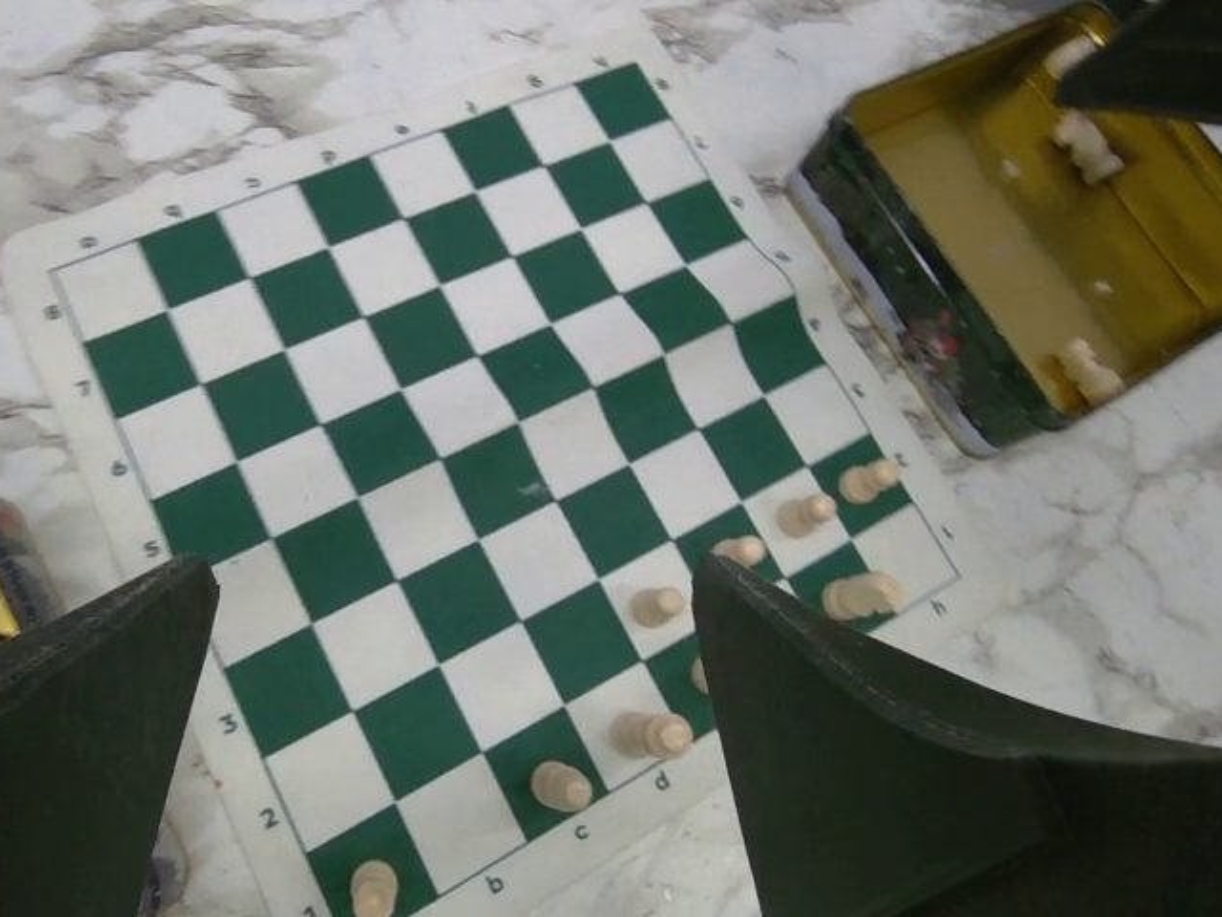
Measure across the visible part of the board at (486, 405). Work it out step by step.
Actual size: about 33.2 cm
Edge pixels: (363, 121), (667, 818)
Size in the image = sqrt((667 - 363)^2 + (818 - 121)^2) = 760 px
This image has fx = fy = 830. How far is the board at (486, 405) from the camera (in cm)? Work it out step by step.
Depth = focal length * actual size / size in the image = 830 * 33.2 / 760 = 36.3 cm
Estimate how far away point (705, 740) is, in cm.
32.9
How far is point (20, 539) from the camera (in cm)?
30.0
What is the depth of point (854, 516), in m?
0.365
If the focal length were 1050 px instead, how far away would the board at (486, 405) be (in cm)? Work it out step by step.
Depth = focal length * actual size / size in the image = 1050 * 33.2 / 760 = 45.9 cm
